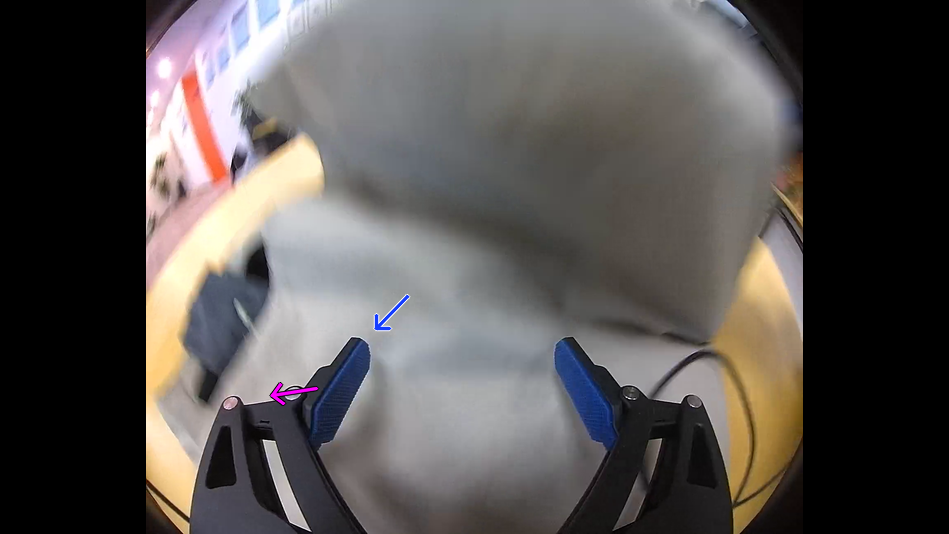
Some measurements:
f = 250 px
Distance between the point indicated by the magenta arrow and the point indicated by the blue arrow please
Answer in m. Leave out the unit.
0.109

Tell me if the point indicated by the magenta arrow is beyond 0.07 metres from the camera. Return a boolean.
True

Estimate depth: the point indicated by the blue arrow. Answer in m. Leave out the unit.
0.179

